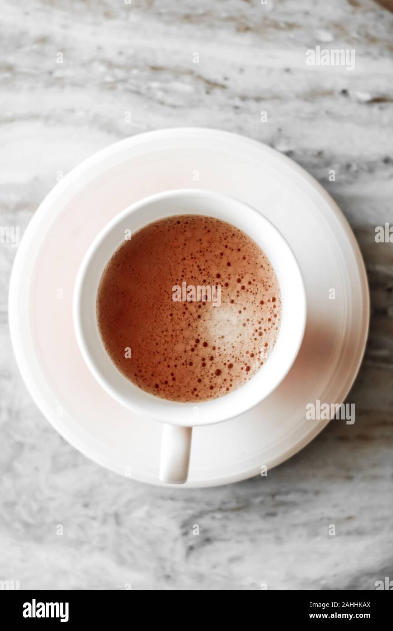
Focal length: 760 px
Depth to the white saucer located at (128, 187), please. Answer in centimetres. 32.4 cm
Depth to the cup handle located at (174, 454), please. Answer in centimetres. 27.6 cm
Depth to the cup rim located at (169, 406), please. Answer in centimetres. 29.3 cm
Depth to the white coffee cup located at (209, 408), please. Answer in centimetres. 28.9 cm
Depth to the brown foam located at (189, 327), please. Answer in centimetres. 32.1 cm
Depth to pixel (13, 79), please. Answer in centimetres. 36.3 cm
